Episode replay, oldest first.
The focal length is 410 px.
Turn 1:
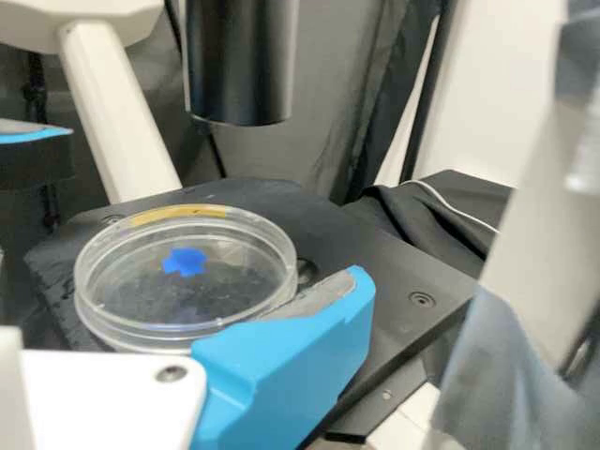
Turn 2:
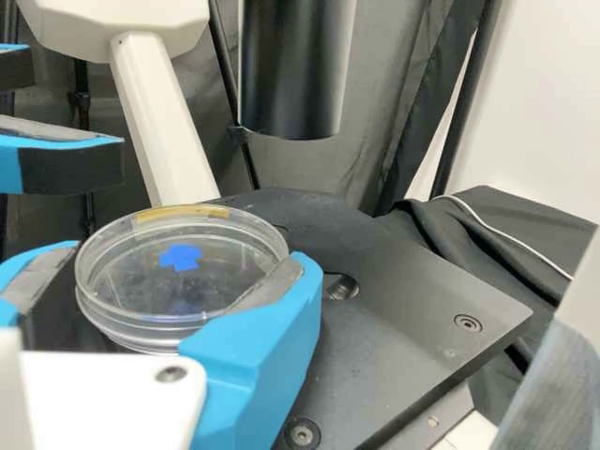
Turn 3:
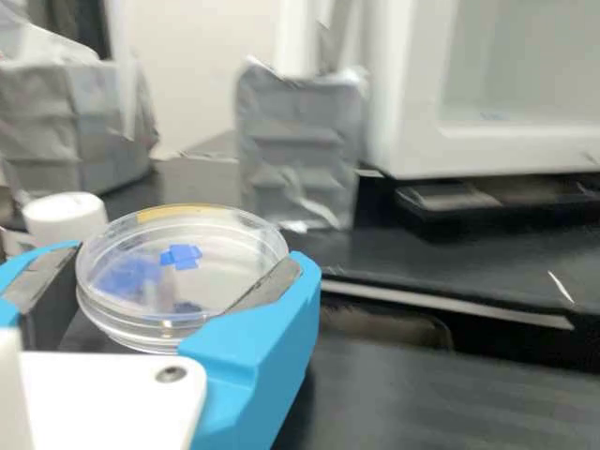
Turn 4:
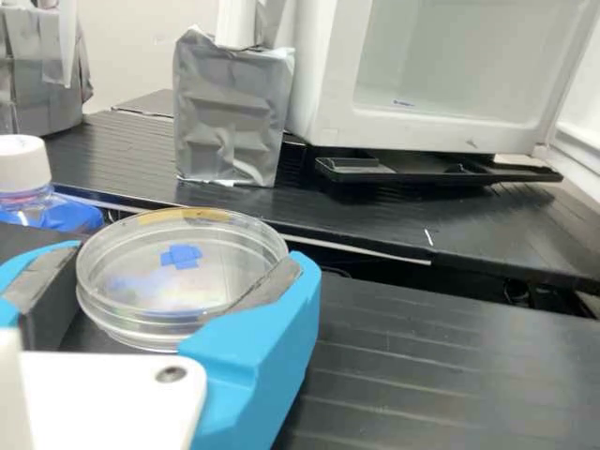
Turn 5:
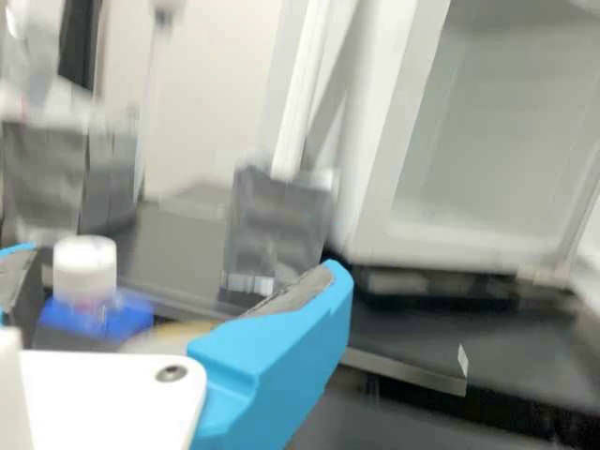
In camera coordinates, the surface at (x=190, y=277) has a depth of 16in.
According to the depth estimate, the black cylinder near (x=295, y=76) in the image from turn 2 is 6in from the camera.
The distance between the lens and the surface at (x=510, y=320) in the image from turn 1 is 4in.
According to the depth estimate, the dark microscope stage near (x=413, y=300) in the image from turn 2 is 8in from the camera.
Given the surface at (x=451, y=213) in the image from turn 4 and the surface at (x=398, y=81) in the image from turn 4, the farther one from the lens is the surface at (x=398, y=81) in the image from turn 4.
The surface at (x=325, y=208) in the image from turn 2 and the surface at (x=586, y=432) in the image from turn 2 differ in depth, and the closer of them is the surface at (x=586, y=432) in the image from turn 2.
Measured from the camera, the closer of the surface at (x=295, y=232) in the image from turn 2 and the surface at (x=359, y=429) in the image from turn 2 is the surface at (x=359, y=429) in the image from turn 2.
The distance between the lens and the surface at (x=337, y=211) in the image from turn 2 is 11in.
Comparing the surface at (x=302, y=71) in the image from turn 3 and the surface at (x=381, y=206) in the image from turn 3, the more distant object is the surface at (x=381, y=206) in the image from turn 3.
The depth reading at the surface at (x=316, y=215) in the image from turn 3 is 13in.
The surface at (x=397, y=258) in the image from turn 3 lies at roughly 11in from the camera.
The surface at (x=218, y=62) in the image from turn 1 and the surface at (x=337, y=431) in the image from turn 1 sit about 6in from each other.
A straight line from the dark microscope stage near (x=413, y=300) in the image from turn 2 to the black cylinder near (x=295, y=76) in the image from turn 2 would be 5in long.
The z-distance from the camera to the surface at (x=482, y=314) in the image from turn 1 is 4in.
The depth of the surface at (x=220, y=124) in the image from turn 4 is 14in.
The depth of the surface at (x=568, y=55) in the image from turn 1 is 3in.
